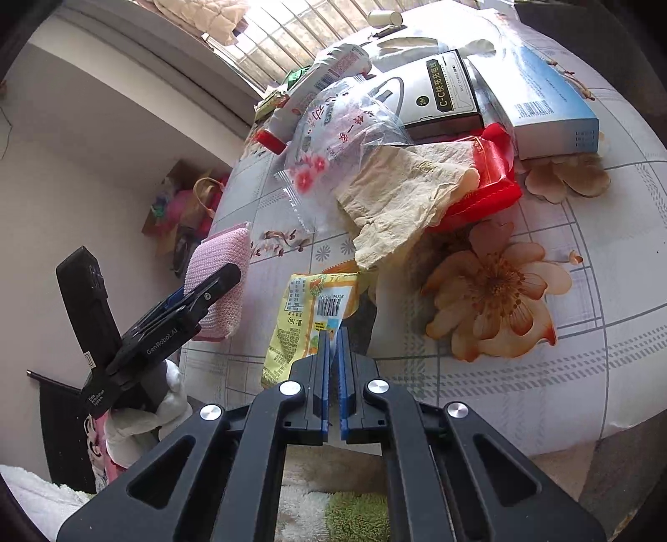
camera to the spot at pixel [362, 347] distance pls
a: 11.2 inches
b: 5.9 inches
c: 3.1 inches
d: 21.4 inches
b
Guess how far the spot at pixel [440, 444] is from the lens.
a: 5.2 inches
b: 1.1 inches
c: 2.4 inches
c
When you look at this photo, can you tell me which of the two, the spot at pixel [259, 167] or the spot at pixel [110, 288], is positioned farther away from the camera that took it?
a: the spot at pixel [110, 288]
b: the spot at pixel [259, 167]
a
Find the distance between the spot at pixel [299, 138] and the camera.
a: 16.8 inches
b: 10.1 inches
b
